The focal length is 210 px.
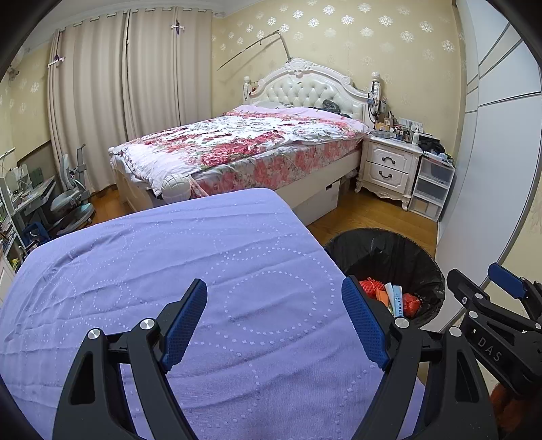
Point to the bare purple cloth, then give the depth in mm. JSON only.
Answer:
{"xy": [169, 254], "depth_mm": 287}

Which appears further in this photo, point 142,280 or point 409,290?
point 409,290

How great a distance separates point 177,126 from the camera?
8.226ft

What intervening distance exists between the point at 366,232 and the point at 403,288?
0.168m

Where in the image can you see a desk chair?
[71,203]

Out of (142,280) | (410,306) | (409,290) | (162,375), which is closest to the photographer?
(162,375)

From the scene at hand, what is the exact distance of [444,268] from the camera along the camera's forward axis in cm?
78.4

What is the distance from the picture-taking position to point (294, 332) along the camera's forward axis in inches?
7.46

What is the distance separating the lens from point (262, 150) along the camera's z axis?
0.826 m

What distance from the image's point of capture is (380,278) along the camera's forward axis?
0.432 m

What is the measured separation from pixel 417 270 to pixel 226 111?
342.8cm

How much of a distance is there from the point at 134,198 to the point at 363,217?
5.677 feet

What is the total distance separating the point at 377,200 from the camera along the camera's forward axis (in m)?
1.713

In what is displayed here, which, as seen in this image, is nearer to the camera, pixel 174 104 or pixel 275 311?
pixel 275 311

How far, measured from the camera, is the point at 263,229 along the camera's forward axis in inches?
13.04

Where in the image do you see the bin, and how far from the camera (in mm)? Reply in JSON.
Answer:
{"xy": [383, 250], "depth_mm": 435}

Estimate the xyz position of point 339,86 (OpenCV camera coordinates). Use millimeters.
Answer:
(686, -1477, 1726)

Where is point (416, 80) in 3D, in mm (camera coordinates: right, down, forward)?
(1366, -1411, 1242)

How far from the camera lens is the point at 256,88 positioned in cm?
238.8

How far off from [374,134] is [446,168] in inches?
27.87
